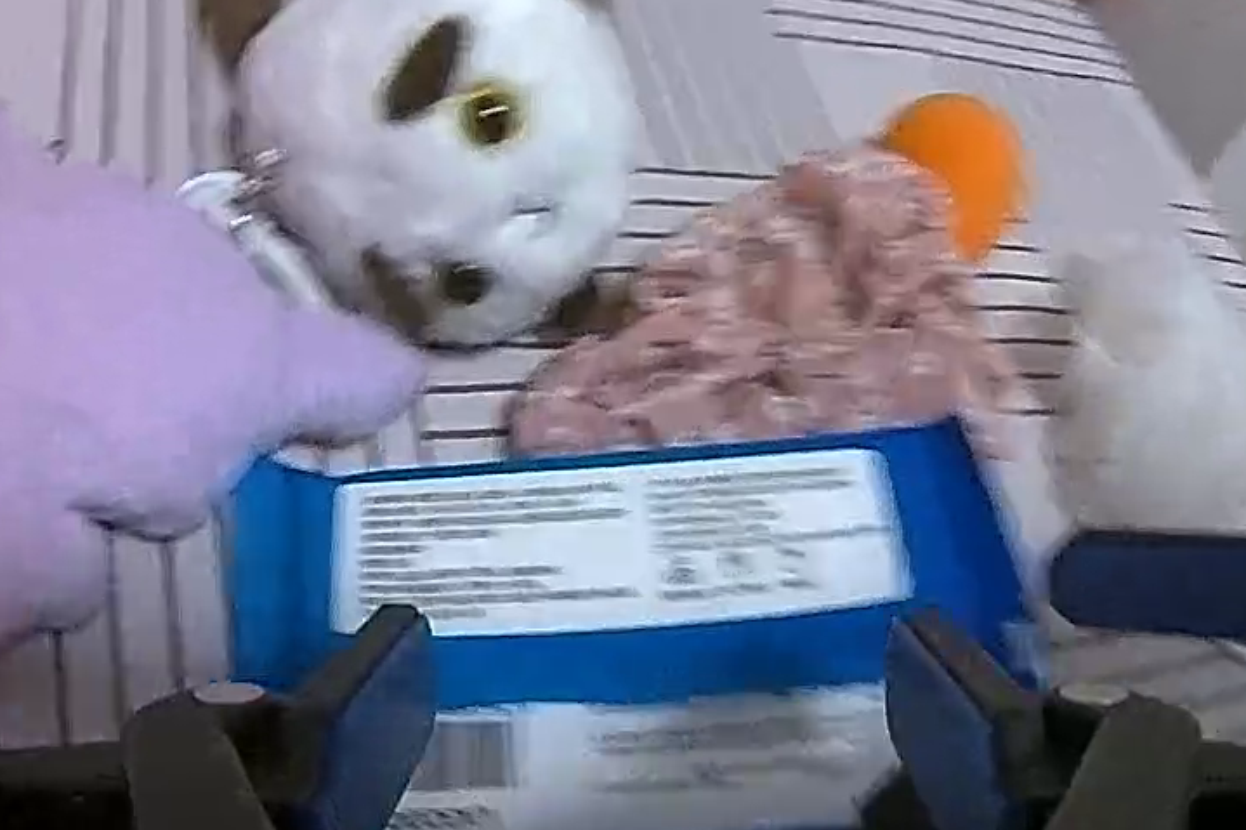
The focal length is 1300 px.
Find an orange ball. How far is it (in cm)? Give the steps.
Position in the image: (962, 157)
Edge pixels: (921, 98), (1010, 226)
Size in the image = √((1010 − 921)² + (226 − 98)²) = 156 px
Physical size ≈ 3.9 cm
Depth = focal length × physical size / size in the image = 1300 × 3.9 / 156 = 32.5 cm
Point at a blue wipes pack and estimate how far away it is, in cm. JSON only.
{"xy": [634, 599], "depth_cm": 20.0}
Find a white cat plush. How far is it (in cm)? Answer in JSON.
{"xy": [443, 127], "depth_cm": 20.8}
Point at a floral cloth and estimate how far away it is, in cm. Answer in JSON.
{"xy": [771, 318], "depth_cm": 25.1}
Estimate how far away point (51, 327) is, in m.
0.19
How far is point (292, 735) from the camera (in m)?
0.11
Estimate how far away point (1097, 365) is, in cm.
28.9
